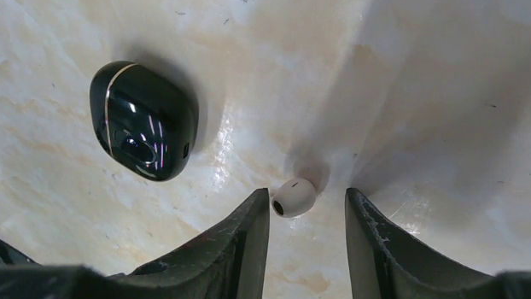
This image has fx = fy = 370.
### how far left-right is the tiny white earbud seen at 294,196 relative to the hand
Approximately 0.5 centimeters to the left.

